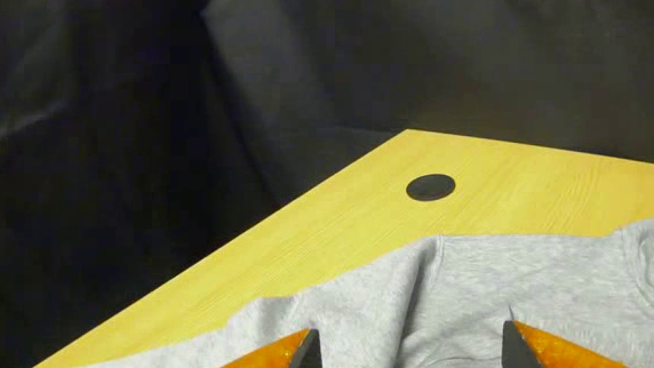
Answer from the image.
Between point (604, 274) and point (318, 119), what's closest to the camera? Point (604, 274)
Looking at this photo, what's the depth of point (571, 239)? 25cm
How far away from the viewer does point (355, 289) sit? 28cm
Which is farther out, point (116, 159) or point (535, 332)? Point (116, 159)
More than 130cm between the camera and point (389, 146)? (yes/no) No
